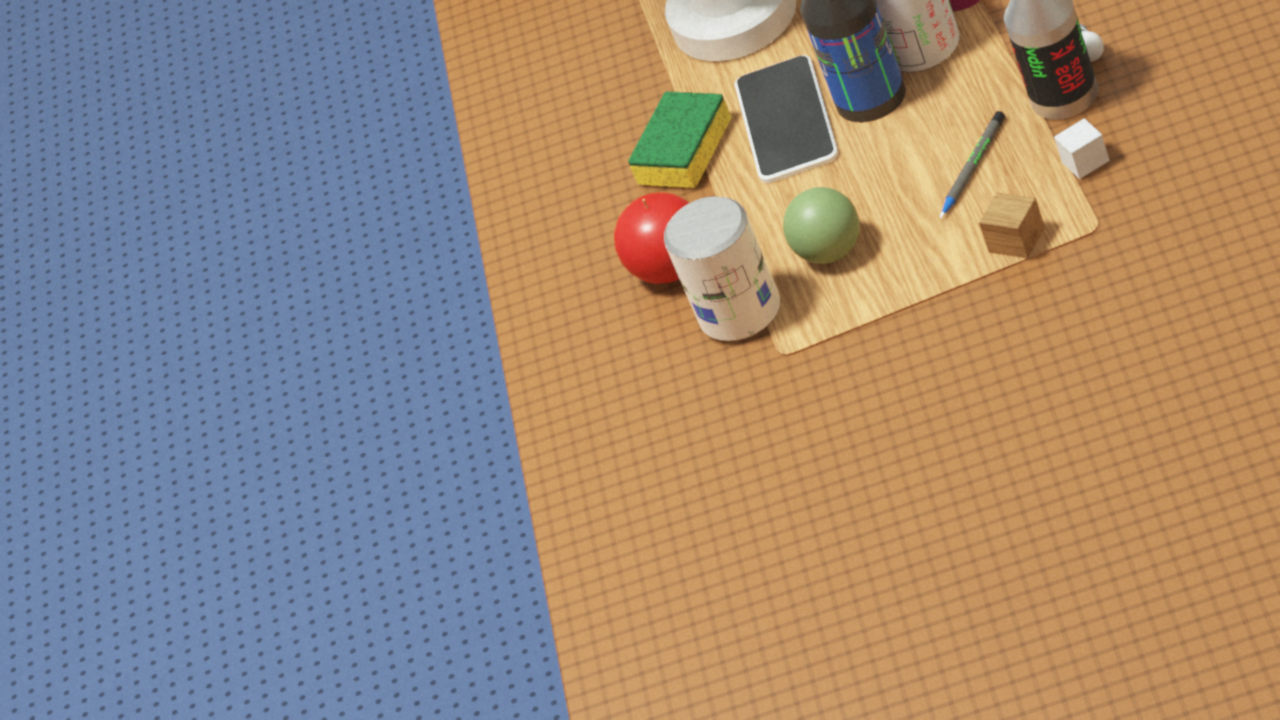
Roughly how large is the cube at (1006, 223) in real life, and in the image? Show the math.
True span ≈ 5.7 cm
Endpoints: (980, 220), (1043, 229)
Span in the image = √((1043 - 980)² + (229 - 220)²) = 64 px
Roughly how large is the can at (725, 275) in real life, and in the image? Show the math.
True span ≈ 12.6 cm
Endpoints: (693, 201), (751, 335)
Span in the image = √((751 - 693)² + (335 - 201)²) = 146 px
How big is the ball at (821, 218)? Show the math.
True span ≈ 6.5 cm
Endpoints: (821, 187), (821, 263)
Span in the image = 263 - 187 = 76 px
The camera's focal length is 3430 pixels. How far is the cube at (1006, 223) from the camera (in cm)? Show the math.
Distance = focal length × true span / span in the image = 3430 × 5.7 / 64 = 305.5 cm
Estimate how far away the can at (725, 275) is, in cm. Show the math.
Distance = focal length × true span / span in the image = 3430 × 12.6 / 146 = 296.0 cm
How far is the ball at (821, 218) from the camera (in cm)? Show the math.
Distance = focal length × true span / span in the image = 3430 × 6.5 / 76 = 293.4 cm
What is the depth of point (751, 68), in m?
3.207
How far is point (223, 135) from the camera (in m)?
4.858
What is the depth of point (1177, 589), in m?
2.621
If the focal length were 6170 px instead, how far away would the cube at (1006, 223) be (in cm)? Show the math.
Distance = focal length × true span / span in the image = 6170 × 5.7 / 64 = 549.5 cm
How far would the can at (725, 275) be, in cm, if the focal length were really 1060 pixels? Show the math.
Distance = focal length × true span / span in the image = 1060 × 12.6 / 146 = 91.5 cm
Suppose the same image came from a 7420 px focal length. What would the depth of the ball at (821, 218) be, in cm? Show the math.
Distance = focal length × true span / span in the image = 7420 × 6.5 / 76 = 634.6 cm
